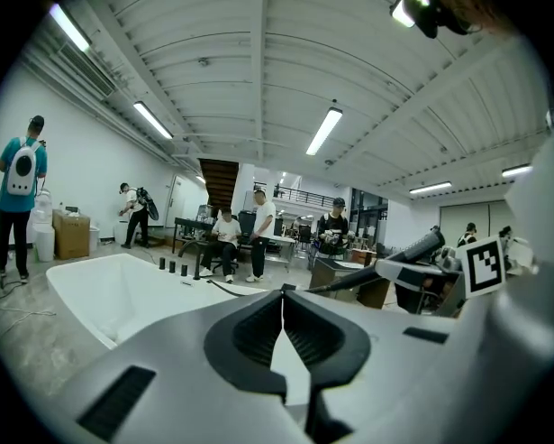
The spot at pixel 339,162 or the spot at pixel 302,283, farther from camera? the spot at pixel 339,162
Which is closer to the camera if you compare the spot at pixel 399,176 and the spot at pixel 402,166? the spot at pixel 402,166
Is the spot at pixel 306,143 less than 1 m away from where the picture was taken? no
Distance from camera: which is greater, the spot at pixel 375,305 or the spot at pixel 393,241? the spot at pixel 393,241
